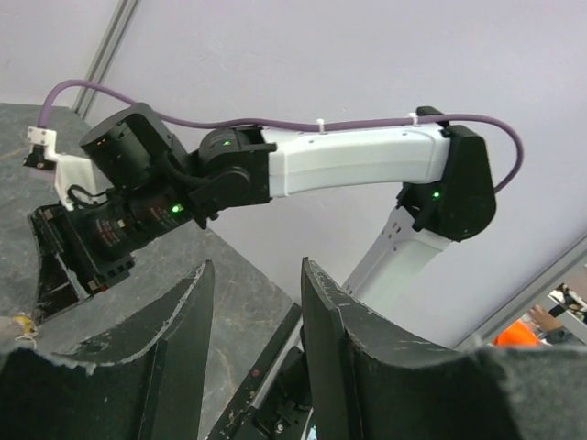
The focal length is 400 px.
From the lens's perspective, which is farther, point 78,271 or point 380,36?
point 380,36

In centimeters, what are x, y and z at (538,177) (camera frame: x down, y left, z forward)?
(-7.6, -43.3, 73.5)

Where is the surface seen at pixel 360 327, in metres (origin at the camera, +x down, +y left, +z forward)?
(0.023, -0.014, 0.086)

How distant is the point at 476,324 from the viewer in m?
0.82

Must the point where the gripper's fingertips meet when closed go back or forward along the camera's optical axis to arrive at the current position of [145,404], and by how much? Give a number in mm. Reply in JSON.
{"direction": "back", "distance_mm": 91}

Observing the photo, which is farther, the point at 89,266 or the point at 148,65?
the point at 148,65

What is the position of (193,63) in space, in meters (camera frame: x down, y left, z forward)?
(-0.343, 0.221, 0.850)

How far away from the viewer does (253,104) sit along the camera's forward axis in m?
0.84

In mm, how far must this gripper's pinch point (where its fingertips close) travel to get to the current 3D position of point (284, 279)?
755

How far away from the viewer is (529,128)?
72.3cm

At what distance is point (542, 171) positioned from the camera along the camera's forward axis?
0.73m

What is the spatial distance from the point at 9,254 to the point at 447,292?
0.76 metres

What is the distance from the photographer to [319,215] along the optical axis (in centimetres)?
84.9

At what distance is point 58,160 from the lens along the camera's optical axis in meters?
0.38

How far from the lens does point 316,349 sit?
0.344ft

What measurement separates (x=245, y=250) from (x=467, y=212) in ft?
1.87

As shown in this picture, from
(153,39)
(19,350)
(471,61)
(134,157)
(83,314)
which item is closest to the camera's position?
(19,350)

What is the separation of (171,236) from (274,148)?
46.3cm

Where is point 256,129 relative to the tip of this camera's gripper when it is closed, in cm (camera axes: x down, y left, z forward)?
(-10.7, 2.3, 23.7)

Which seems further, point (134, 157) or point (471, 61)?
point (471, 61)

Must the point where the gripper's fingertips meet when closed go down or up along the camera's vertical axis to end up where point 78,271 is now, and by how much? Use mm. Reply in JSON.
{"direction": "down", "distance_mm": 31}

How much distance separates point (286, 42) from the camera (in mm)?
792

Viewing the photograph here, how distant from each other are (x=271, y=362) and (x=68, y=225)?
0.41 meters

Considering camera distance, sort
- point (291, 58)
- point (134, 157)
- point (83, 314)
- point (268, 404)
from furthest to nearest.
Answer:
1. point (291, 58)
2. point (268, 404)
3. point (83, 314)
4. point (134, 157)

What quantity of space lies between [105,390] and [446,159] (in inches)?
15.82

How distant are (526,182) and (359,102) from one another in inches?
13.12

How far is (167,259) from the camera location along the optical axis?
68.4 centimetres
